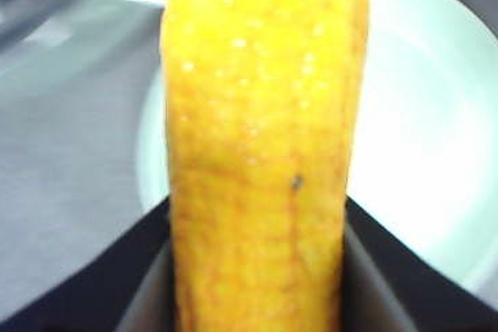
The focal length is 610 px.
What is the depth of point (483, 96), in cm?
33.5
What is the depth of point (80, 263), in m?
0.346
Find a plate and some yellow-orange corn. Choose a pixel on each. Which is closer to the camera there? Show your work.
Plate: pixel (442, 168), depth ≈ 34.6 cm
Yellow-orange corn: pixel (266, 15), depth ≈ 9.2 cm
Comparison: 9.2 < 34.6
Closer to the camera: yellow-orange corn
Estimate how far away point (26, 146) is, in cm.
34.0
